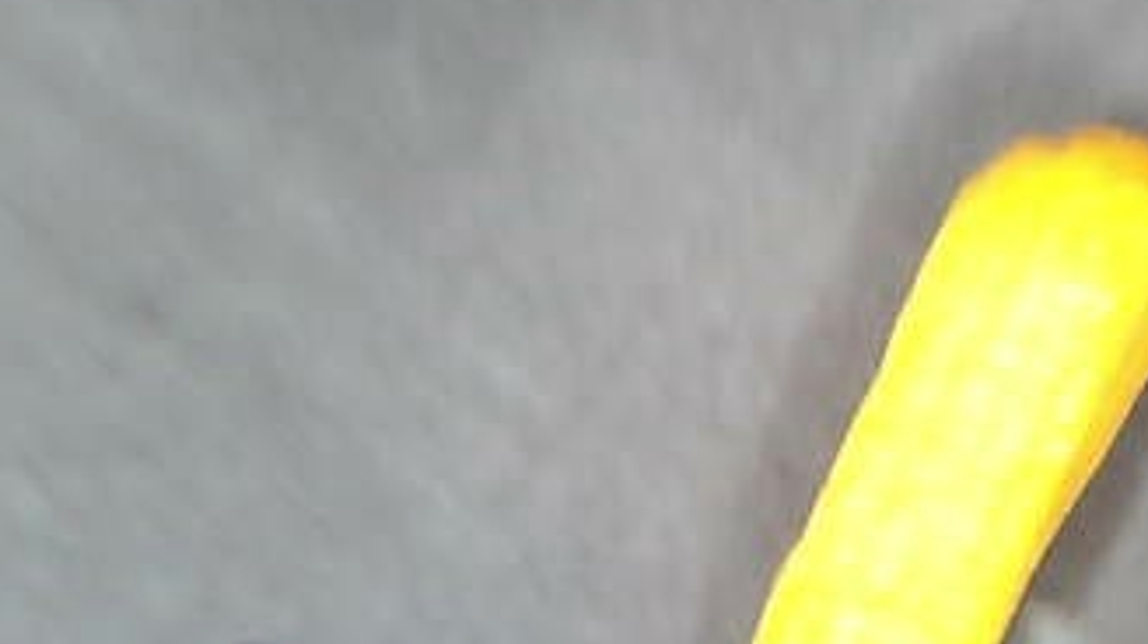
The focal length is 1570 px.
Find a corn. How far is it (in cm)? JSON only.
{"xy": [1055, 281], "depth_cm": 24.7}
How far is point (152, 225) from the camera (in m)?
0.32
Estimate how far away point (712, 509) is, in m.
0.29
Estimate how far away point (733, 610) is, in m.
0.29
